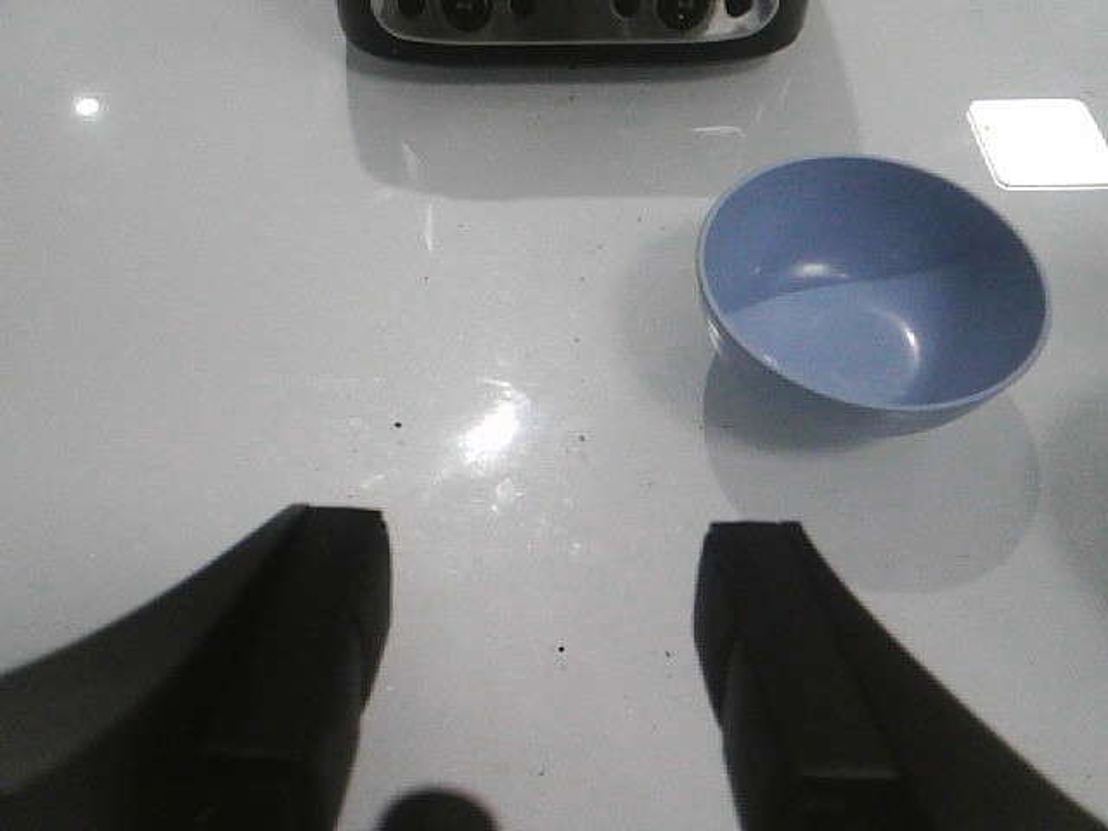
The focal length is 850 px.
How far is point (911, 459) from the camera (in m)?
0.352
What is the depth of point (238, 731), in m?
0.079
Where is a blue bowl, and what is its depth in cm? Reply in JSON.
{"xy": [875, 286], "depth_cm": 39.4}
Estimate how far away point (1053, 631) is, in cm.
30.9
